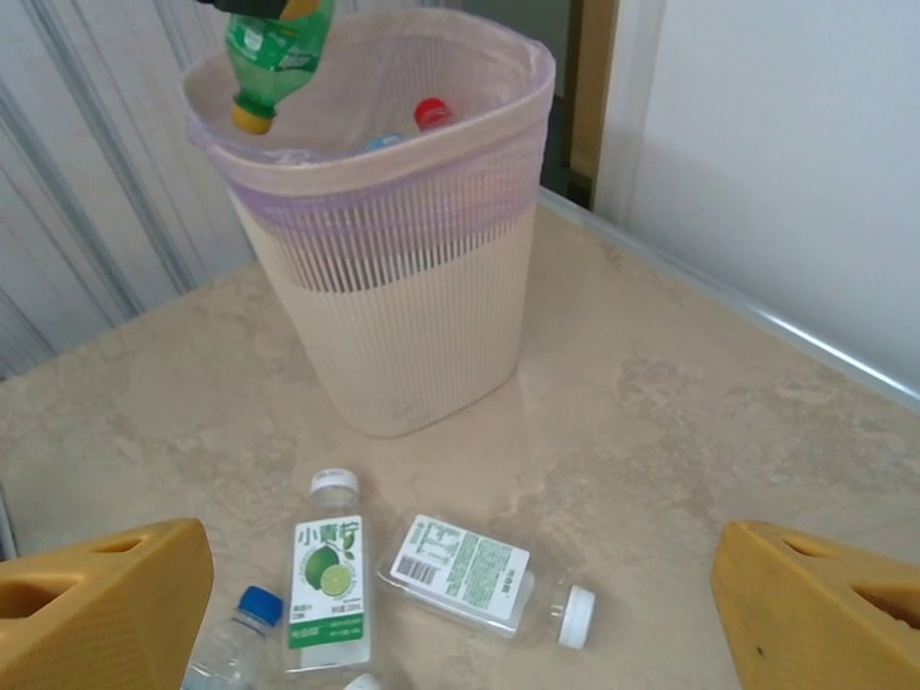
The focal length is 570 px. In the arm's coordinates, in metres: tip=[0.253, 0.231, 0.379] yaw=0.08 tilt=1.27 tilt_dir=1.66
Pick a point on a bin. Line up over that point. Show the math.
Bin: pixel (390, 331)
Spot straight below the gripper: below the picture
Offset right in the picture ≈ -0.065 m
Offset up in the picture ≈ 0.279 m
Picture right, in the arm's axes = (cos(yaw), sin(yaw)) = (cos(0.08), sin(0.08)) = (0.997, 0.080)
Picture up, in the arm's axes = (-sin(yaw), cos(yaw)) = (-0.080, 0.997)
Move = offset right × picture right + offset up × picture up = -0.065 × (0.997, 0.080) + 0.279 × (-0.080, 0.997) = (-0.087, 0.273) m
New position = tip + move = (0.253, 0.231) + (-0.087, 0.273) = (0.166, 0.504) m
Distance to move = √((-0.087)² + 0.273²) = 0.287 m
Lined up before moving (within 0.02 m)? 0.287 ≥ 0.02, so no
